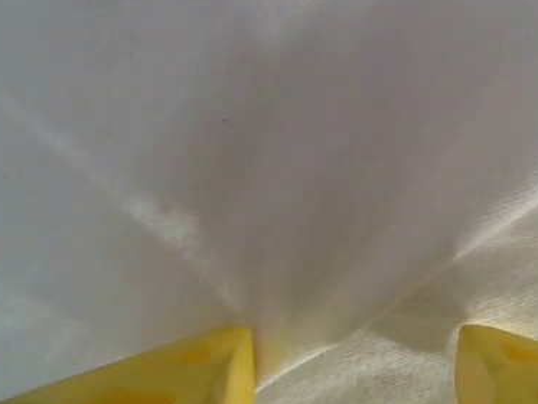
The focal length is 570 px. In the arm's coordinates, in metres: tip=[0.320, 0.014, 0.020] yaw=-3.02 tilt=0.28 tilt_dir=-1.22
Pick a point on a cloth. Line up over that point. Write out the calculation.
Cloth: pixel (344, 78)
Spot straight below the gripper: (359, 335)
Error right in the picture ≈ -0.003 m
Error up in the picture ≈ 0.045 m
Picture right, in the arm's axes = (cos(yaw), sin(yaw)) = (cos(-3.02), sin(-3.02)) = (-0.993, -0.121)
Picture up, in the arm's axes = (-sin(yaw), cos(yaw)) = (0.121, -0.993)
Move = error right · picture right + error up · picture up = -0.003 · (-0.993, -0.121) + 0.045 · (0.121, -0.993) = (0.008, -0.044) m
Target = tip + move = (0.320, 0.014) + (0.008, -0.044) = (0.328, -0.030) m
Distance to move = √(0.008² + (-0.044)²) = 0.045 m
Lined up already (within 0.02 m)? 0.045 ≥ 0.02, so no
